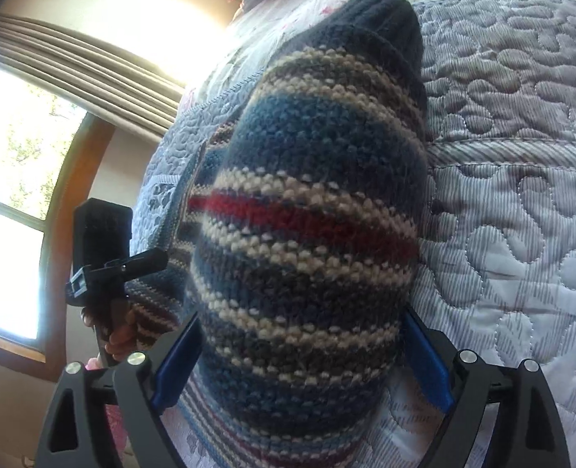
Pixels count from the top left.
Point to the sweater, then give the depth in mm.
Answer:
<309, 244>, 78 mm
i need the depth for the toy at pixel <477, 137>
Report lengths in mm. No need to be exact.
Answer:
No toy in view, so I can't say.
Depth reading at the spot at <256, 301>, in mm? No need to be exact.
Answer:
Around 80 mm.
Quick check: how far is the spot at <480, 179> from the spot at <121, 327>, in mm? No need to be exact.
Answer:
Around 322 mm.
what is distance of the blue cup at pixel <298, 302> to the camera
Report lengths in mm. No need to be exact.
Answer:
The camera can't see the blue cup from here.
